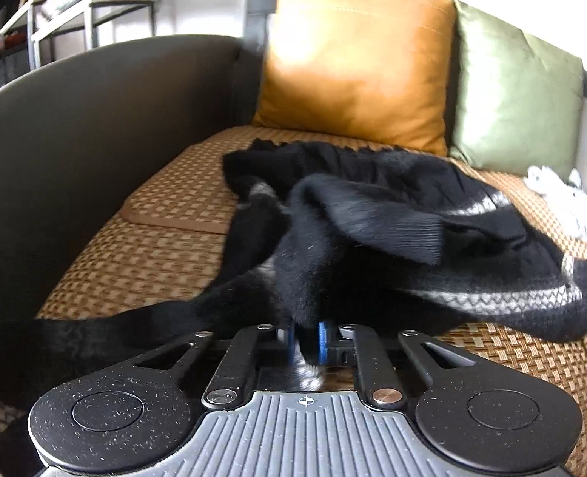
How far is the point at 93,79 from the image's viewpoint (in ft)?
0.876

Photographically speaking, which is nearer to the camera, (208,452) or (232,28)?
(208,452)

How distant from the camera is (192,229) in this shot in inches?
11.46

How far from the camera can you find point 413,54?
46.2 cm

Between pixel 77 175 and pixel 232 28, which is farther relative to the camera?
pixel 232 28

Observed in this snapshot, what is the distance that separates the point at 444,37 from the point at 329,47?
0.861ft

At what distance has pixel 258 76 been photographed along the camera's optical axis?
67.0 cm

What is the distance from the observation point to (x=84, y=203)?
27.5 cm

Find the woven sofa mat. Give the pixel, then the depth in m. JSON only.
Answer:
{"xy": [150, 255], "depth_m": 0.259}

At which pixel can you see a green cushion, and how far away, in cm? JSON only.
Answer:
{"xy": [516, 93], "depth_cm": 42.7}

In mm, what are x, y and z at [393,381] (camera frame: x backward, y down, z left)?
(-63, 37, -26)

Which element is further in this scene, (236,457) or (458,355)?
(458,355)

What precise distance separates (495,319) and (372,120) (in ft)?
1.604

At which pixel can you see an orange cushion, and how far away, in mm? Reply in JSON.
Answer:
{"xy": [357, 66], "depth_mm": 506}

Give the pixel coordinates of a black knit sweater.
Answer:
(387, 225)

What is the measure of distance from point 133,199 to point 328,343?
13.70 inches

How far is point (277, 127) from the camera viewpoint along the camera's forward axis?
64.2 cm

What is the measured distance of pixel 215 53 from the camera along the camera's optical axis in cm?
53.6

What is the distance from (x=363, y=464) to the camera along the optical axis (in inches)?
1.52

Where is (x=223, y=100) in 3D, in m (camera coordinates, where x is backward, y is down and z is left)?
(-0.580, -0.313, 0.159)

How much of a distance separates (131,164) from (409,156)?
396mm
